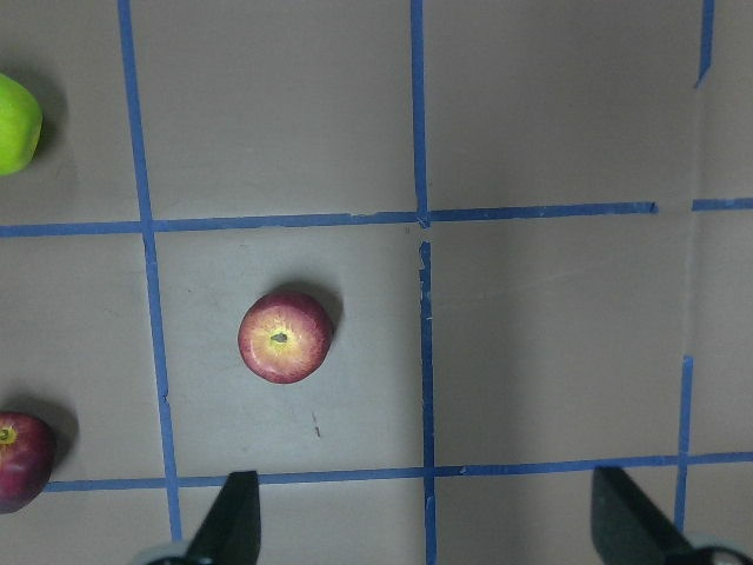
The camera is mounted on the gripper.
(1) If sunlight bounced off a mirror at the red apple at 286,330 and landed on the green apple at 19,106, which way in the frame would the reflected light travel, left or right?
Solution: left
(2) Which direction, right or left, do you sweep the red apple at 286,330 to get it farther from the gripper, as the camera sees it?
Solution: left
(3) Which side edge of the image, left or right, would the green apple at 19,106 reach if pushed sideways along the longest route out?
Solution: right
